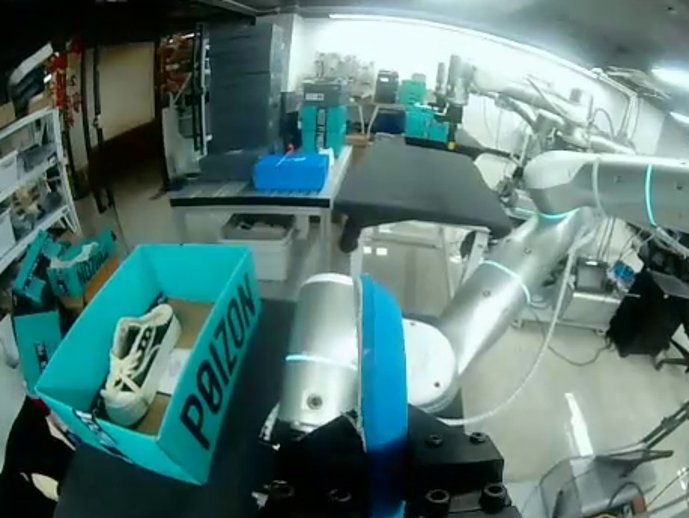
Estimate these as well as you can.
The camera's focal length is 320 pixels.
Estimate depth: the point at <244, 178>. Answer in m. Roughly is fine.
1.53 m.

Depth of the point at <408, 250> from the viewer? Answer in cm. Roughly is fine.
230 cm.

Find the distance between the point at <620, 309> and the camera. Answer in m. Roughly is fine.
1.45 m.

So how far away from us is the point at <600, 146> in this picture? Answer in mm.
1155 mm.

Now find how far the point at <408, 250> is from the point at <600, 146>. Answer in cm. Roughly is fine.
150 cm.

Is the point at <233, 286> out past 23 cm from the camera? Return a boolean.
True

